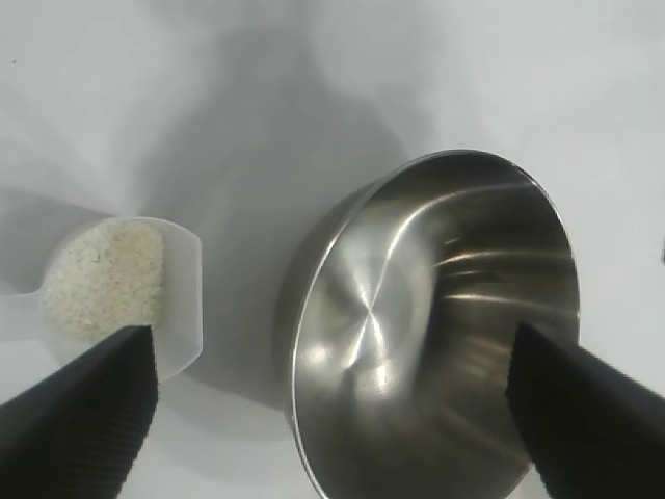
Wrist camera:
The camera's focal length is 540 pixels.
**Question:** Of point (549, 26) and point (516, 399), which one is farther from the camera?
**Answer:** Point (549, 26).

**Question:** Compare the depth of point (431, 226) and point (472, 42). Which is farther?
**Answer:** Point (472, 42).

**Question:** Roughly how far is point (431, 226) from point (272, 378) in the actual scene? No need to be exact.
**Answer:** 152 millimeters.

